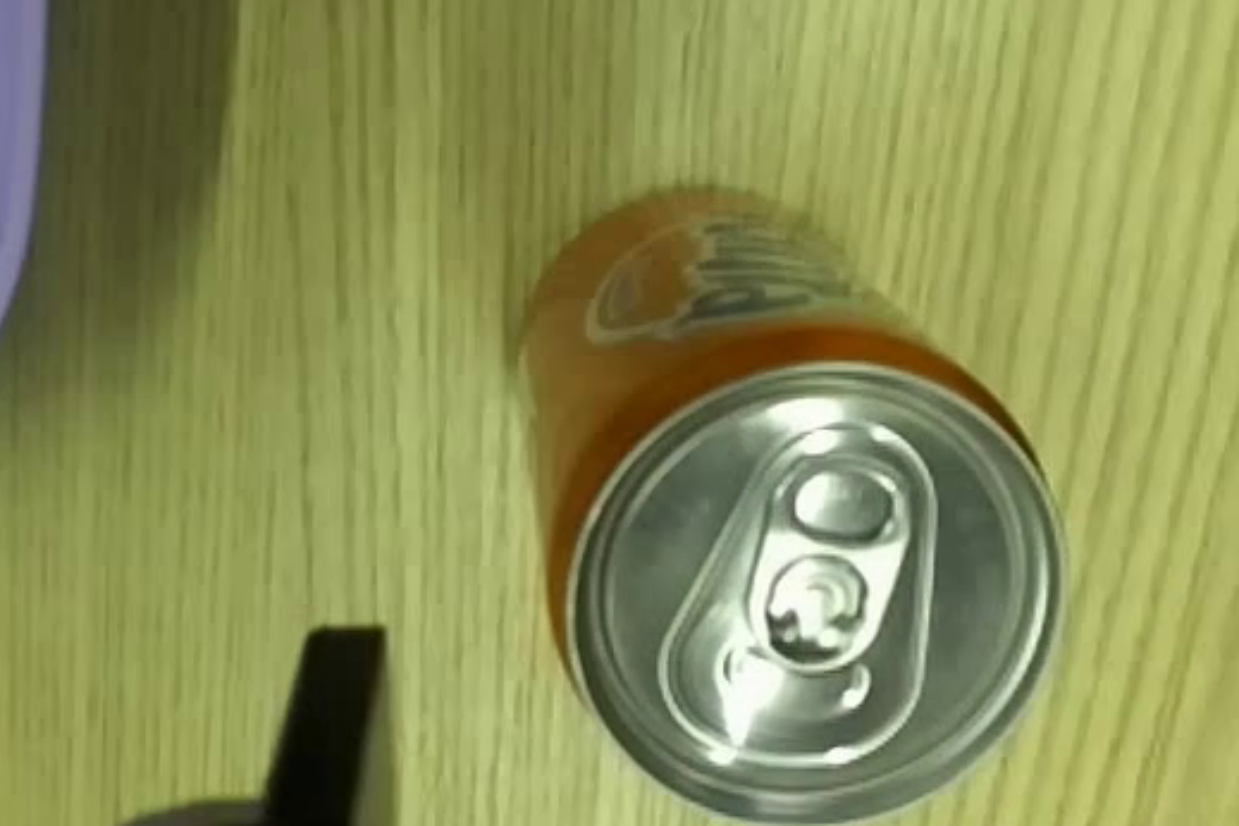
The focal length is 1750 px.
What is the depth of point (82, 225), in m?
0.272
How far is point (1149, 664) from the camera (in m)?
0.303
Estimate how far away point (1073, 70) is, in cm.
27.0
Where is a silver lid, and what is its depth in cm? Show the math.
Pixel: (820, 540)
Edges: (575, 564), (1053, 624)
Apparent size = sqrt((1053 - 575)^2 + (624 - 564)^2) = 482 px
Real size ≈ 5.2 cm
Distance from the camera = focal length * real size / apparent size = 1750 * 5.2 / 482 = 18.9 cm
